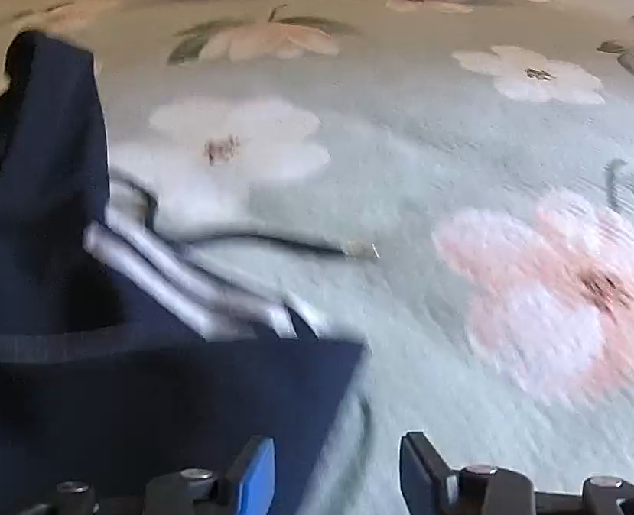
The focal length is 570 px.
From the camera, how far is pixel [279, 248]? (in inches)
14.5
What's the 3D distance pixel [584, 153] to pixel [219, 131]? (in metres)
0.335
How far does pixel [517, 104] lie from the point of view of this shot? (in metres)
0.561
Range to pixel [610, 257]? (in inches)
14.4
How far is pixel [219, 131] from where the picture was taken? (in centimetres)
49.5
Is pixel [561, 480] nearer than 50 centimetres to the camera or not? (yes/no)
Yes
